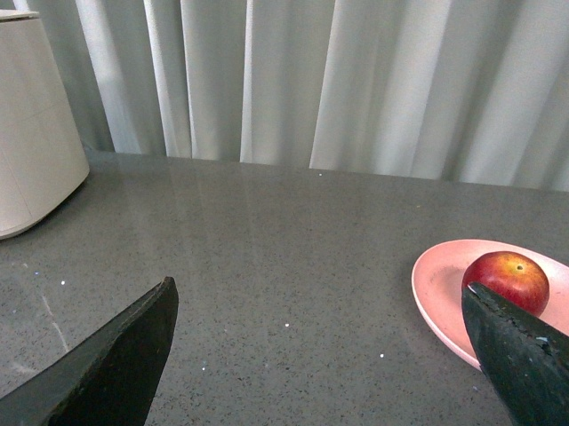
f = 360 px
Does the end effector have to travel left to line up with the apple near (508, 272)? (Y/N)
N

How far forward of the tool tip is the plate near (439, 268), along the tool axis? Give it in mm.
around 287mm

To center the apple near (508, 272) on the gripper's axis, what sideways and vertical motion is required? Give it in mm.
223mm to the right, 160mm down

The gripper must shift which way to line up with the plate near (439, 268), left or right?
right

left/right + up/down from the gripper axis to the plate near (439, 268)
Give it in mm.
194mm to the right, 217mm down

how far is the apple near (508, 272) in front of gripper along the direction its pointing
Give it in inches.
around 8.2in

